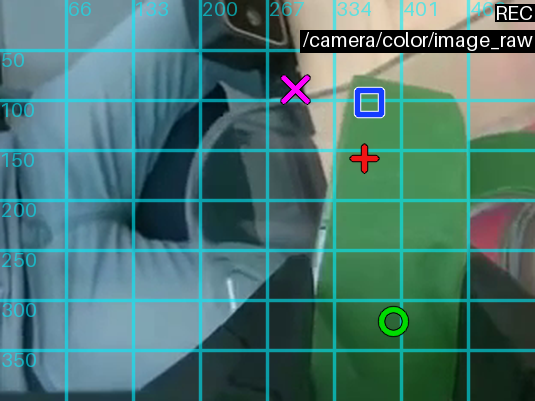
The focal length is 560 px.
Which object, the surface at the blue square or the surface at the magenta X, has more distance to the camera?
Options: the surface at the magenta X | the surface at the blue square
the surface at the magenta X
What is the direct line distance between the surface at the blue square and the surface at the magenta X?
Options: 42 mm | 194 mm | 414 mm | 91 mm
194 mm
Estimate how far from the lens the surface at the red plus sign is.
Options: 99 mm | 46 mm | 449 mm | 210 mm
99 mm
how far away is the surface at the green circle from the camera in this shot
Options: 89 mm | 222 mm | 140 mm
89 mm
